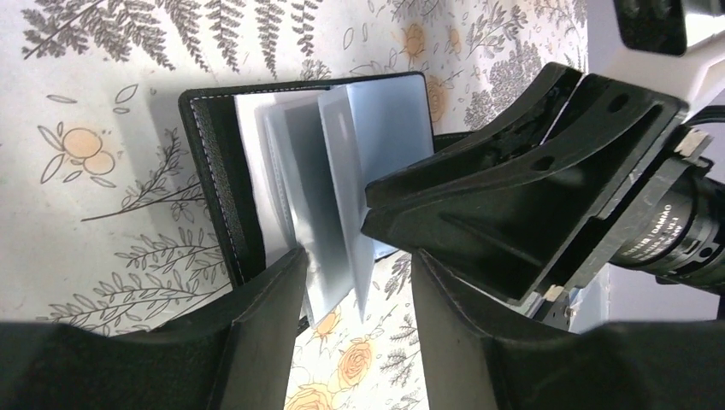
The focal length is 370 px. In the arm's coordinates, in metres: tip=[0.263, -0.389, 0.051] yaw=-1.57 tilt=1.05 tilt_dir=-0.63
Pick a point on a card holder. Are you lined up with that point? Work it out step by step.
Card holder: at (252, 124)
Where the gripper would land if lowered straight down: (327, 247)
Error right in the image ~ -0.036 m
Error up in the image ~ 0.050 m
Image right, in the arm's axes = (cos(yaw), sin(yaw)) = (cos(-1.57), sin(-1.57)) = (0.001, -1.000)
Image up, in the arm's axes = (-sin(yaw), cos(yaw)) = (1.000, 0.001)
Move = error right * image right + error up * image up = -0.036 * (0.001, -1.000) + 0.050 * (1.000, 0.001) = (0.050, 0.036) m
Target = tip + move = (0.263, -0.389) + (0.050, 0.036) = (0.313, -0.353) m
Distance to move = sqrt(0.050**2 + 0.036**2) = 0.062 m
Lined up (within 0.02 m)? 0.062 >= 0.02, so no
